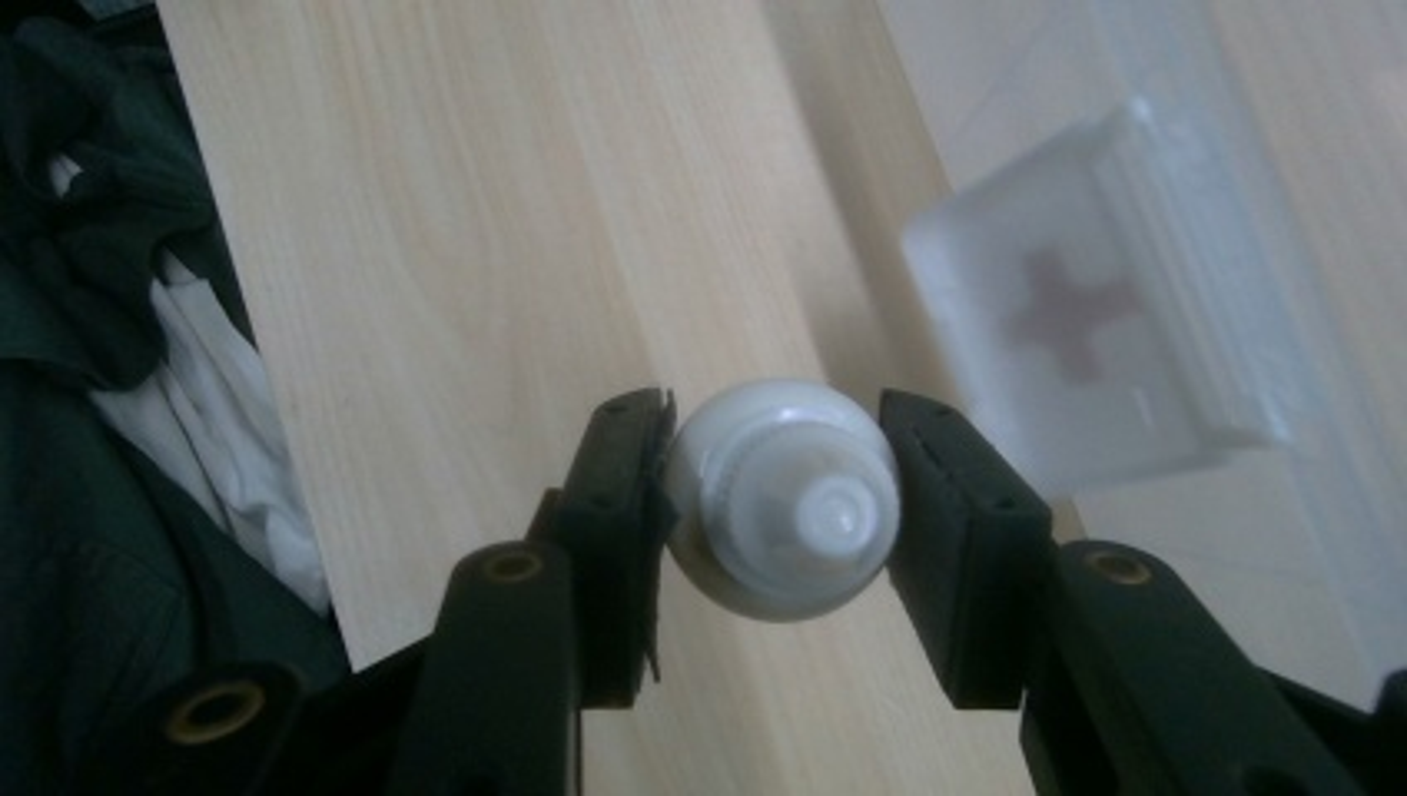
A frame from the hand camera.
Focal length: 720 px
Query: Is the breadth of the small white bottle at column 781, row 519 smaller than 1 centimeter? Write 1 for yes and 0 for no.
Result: 0
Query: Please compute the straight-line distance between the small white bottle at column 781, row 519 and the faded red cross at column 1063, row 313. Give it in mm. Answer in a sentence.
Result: From the small white bottle at column 781, row 519 to the faded red cross at column 1063, row 313 it is 104 millimeters.
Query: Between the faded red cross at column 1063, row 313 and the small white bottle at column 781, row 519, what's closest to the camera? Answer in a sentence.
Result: Looking at the faded red cross at column 1063, row 313 and the small white bottle at column 781, row 519, what sits nearer the lens is the small white bottle.
